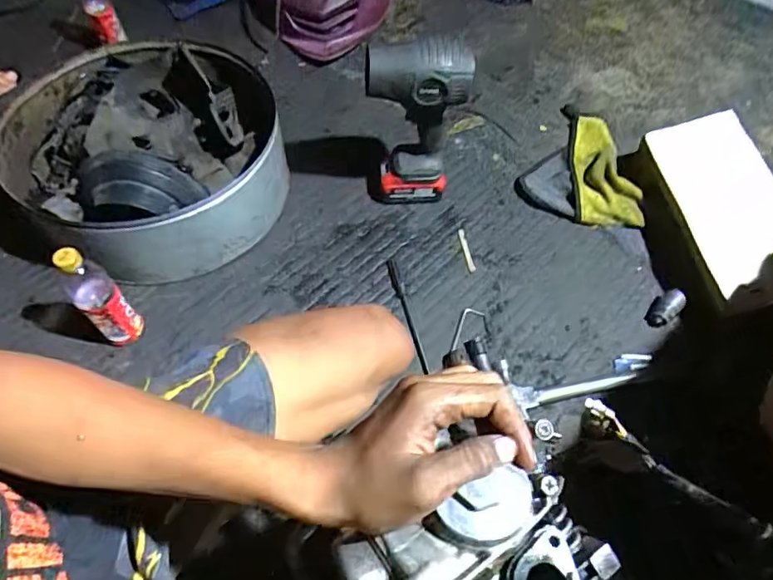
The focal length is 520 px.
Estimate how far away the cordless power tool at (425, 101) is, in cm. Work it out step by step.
Edge pixels: (419, 37), (419, 202)
Actual size across the view: about 26.9 cm
Size in pixels = 202 - 37 = 165 px
Distance from the camera = focal length * actual size / size in pixels = 520 * 26.9 / 165 = 84.8 cm
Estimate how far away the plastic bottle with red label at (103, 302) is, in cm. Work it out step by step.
Edge pixels: (54, 252), (137, 340)
Actual size across the view: about 16.7 cm
Size in pixels = sqrt((137 - 54)^2 + (340 - 252)^2) = 121 px
Distance from the camera = focal length * actual size / size in pixels = 520 * 16.7 / 121 = 71.8 cm
